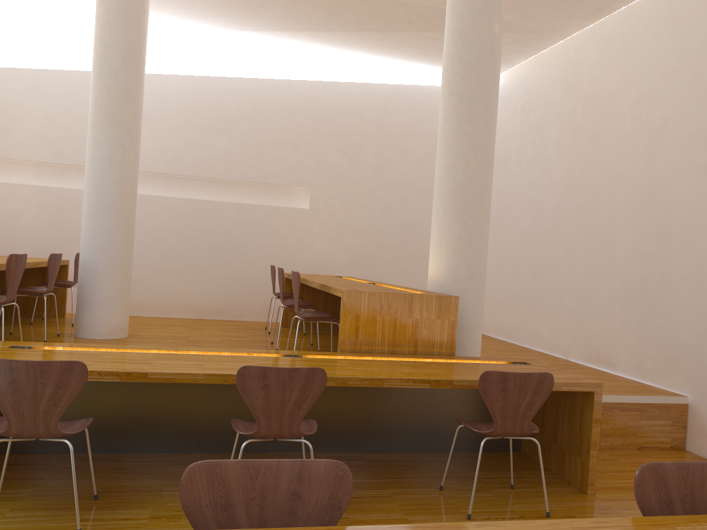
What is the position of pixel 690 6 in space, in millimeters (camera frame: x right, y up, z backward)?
(2498, 1915, -4535)

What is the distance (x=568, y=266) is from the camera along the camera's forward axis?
5.87 meters

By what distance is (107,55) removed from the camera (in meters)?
5.06

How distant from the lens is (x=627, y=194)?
5087 mm

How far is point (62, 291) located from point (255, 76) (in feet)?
10.7

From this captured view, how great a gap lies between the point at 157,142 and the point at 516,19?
4.06 meters

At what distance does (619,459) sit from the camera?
13.0ft

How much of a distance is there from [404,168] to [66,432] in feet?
18.9

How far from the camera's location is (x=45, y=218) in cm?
672

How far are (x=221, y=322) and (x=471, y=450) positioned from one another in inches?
148

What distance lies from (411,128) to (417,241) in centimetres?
142

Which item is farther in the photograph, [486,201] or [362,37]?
[362,37]

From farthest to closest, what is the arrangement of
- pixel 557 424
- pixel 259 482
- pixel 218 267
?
pixel 218 267 > pixel 557 424 > pixel 259 482

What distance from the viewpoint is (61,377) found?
2407 mm

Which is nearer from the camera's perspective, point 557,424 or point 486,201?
point 557,424

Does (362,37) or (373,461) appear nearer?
(373,461)

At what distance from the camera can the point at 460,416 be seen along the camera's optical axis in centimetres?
387

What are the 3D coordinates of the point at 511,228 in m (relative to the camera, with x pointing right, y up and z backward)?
(1.82, 0.42, -7.05)

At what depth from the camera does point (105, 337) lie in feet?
16.7

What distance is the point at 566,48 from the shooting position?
6155mm

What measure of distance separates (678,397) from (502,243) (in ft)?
10.6

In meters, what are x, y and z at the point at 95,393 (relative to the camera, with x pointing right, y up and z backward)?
(-1.43, -0.71, -3.39)

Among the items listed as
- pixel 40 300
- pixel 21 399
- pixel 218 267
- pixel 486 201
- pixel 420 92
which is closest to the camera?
pixel 21 399
